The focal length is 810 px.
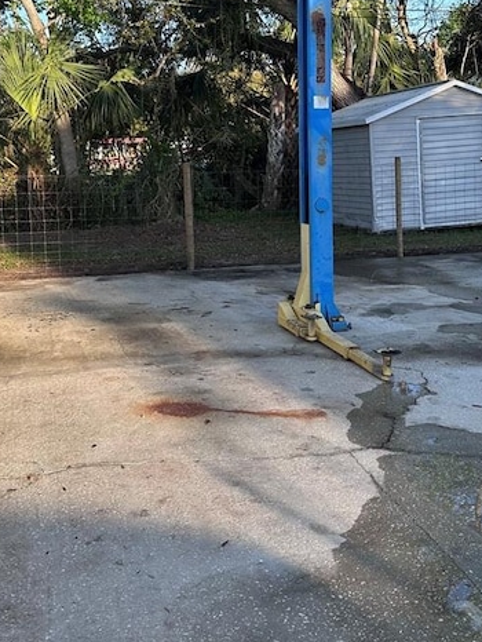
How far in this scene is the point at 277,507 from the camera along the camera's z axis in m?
3.48

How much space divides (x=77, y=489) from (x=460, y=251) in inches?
356

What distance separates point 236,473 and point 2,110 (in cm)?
930

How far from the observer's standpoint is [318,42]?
608 centimetres

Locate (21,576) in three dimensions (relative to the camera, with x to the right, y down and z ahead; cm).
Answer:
(-78, 90, 297)

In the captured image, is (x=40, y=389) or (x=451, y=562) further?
(x=40, y=389)

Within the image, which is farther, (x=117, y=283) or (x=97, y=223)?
(x=97, y=223)

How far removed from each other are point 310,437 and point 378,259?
7.11 m

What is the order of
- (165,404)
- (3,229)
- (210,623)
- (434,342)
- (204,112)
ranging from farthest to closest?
(204,112) > (3,229) > (434,342) > (165,404) > (210,623)

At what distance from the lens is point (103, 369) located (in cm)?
565

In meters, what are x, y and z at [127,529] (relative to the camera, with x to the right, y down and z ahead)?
(-0.45, 0.82, 3.29)

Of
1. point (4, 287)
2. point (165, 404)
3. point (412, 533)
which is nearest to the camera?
point (412, 533)

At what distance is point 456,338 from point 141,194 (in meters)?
7.25

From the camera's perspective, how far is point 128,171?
12939 mm

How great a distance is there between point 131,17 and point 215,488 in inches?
452

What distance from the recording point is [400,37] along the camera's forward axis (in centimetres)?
1745

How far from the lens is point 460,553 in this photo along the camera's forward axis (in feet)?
10.1

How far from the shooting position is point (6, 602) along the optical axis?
2806 millimetres

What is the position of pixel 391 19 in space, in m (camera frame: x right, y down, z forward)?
(3.27, -6.52, 17.02)

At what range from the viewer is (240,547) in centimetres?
315

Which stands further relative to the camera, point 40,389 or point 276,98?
point 276,98

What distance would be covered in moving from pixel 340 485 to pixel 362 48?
14285 mm

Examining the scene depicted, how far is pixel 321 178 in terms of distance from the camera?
6260mm
